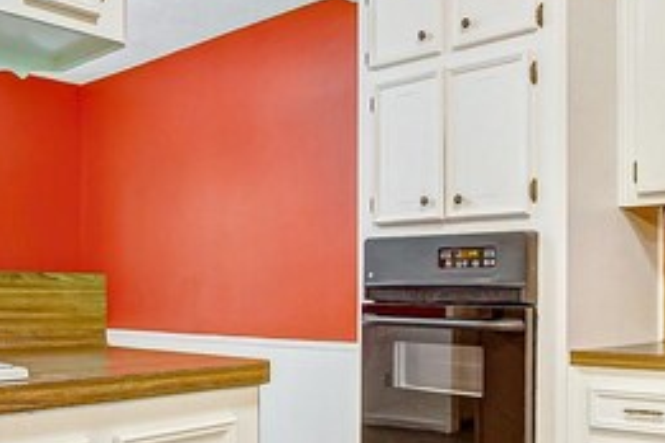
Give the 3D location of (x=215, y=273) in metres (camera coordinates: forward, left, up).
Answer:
(4.71, 0.67, -0.32)

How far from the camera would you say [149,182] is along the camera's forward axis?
5280mm

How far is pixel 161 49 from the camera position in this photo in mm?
5141

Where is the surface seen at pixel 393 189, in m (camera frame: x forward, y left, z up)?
(2.74, -0.21, 0.10)

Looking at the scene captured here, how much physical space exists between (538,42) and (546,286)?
70cm

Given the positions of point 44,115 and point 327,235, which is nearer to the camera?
point 327,235

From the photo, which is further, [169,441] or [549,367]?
[549,367]

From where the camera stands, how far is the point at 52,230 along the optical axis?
222 inches

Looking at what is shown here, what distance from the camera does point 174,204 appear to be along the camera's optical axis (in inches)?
199

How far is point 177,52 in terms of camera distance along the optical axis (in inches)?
203

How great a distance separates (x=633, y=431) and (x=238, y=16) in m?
3.20

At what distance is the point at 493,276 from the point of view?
2367mm

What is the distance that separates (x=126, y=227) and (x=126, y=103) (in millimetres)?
812

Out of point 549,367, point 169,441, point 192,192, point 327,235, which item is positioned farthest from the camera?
point 192,192

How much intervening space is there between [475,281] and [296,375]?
1852 millimetres

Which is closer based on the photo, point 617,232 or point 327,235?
point 617,232

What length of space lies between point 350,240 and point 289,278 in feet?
1.58

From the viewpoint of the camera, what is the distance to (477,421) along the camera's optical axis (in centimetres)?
236

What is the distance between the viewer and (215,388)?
1.46 metres

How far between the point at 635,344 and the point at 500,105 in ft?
2.92

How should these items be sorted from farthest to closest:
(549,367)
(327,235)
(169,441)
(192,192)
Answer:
(192,192) > (327,235) > (549,367) > (169,441)

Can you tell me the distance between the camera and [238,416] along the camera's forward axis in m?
1.50

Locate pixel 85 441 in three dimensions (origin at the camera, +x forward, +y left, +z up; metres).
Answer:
(1.28, 0.39, -0.35)
